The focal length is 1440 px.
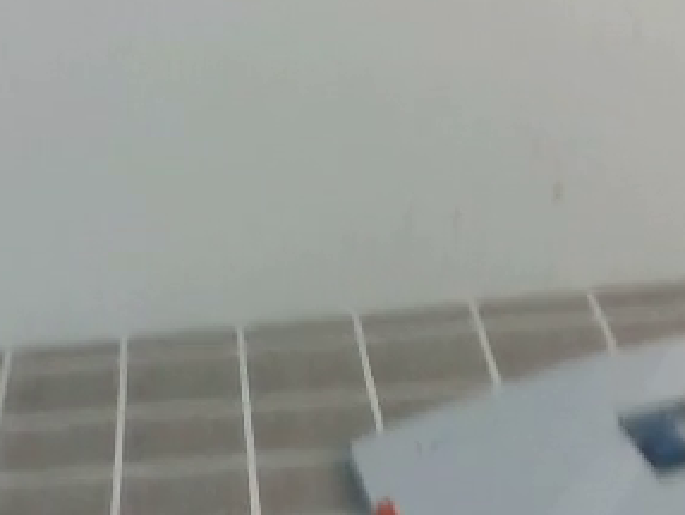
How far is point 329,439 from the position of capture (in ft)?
1.78

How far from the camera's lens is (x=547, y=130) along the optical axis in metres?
0.60

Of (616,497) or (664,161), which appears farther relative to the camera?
(664,161)

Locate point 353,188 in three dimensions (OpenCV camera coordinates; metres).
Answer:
(0.004, -0.029, 0.603)

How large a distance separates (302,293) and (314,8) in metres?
0.13

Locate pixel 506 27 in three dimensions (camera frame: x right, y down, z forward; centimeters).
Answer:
(6.4, -9.0, 58.0)

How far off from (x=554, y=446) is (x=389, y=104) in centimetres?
15.5

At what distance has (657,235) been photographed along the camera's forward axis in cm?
63.1

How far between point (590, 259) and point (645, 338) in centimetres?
4.8

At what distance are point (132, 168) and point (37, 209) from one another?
44mm

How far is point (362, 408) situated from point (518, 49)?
155 millimetres

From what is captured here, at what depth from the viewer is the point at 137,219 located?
596 millimetres

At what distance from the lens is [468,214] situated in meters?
0.61

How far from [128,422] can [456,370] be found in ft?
0.44

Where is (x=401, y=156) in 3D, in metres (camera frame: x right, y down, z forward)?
(0.024, -0.041, 0.599)

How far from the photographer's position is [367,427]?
0.55m

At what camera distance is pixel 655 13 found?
1.920 feet

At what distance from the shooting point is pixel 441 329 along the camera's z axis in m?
0.61

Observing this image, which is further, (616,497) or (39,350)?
(39,350)

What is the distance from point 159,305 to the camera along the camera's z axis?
2.023 ft

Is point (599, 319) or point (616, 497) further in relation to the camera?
point (599, 319)
